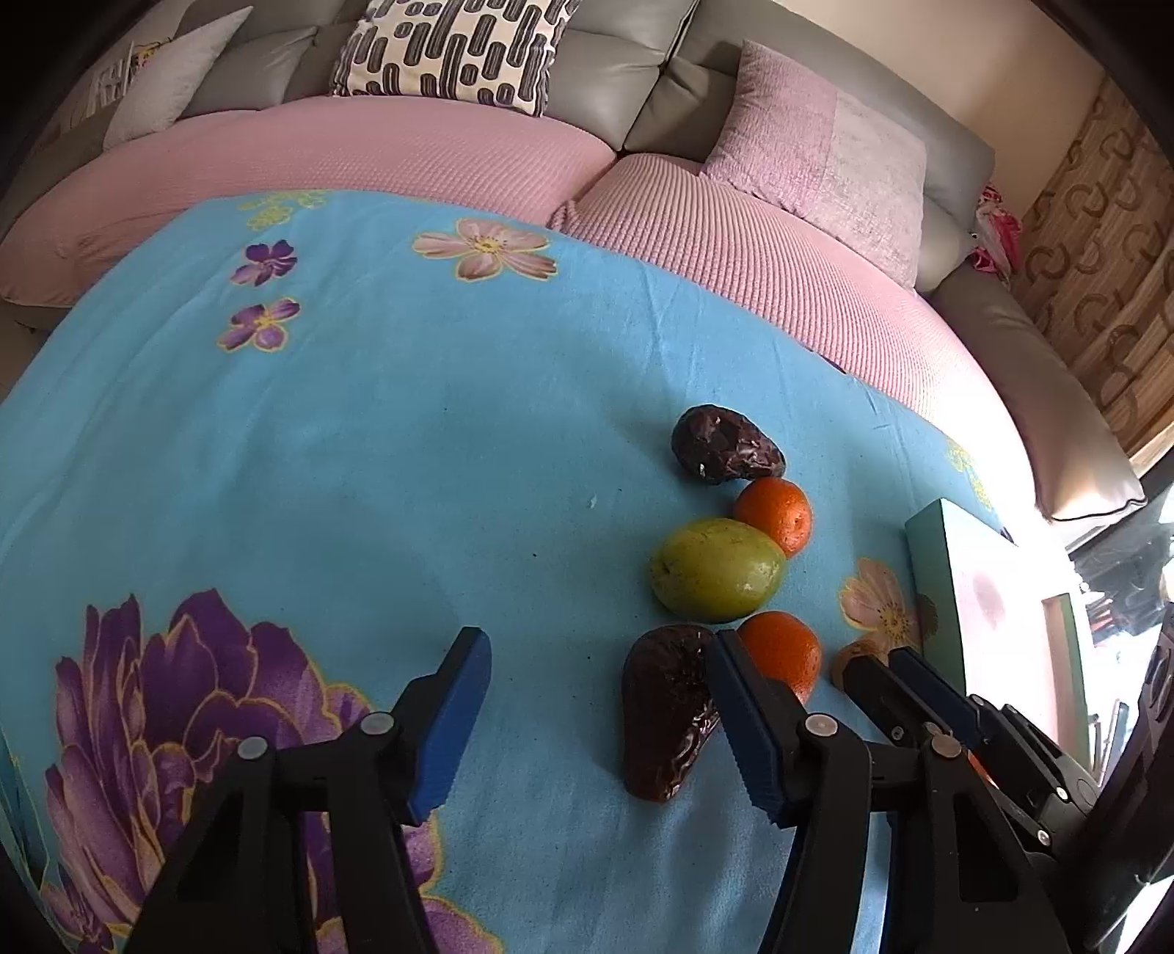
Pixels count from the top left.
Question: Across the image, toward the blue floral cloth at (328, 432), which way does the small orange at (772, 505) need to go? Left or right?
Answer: left

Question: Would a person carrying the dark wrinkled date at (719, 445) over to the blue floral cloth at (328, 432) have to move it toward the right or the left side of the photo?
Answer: left

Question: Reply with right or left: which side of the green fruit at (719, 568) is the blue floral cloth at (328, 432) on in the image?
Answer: left

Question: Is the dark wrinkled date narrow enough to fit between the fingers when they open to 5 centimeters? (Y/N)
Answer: Y

